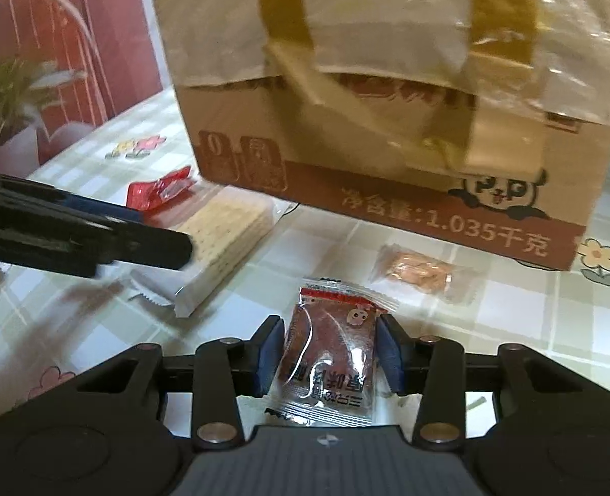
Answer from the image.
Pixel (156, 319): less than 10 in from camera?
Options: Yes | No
Yes
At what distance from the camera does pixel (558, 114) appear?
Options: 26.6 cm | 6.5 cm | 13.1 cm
13.1 cm
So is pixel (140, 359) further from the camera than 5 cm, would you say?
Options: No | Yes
Yes
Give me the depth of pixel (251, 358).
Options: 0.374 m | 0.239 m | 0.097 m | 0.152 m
0.097 m
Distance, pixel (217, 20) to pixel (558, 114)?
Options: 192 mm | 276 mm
192 mm
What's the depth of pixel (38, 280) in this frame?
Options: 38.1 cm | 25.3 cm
25.3 cm
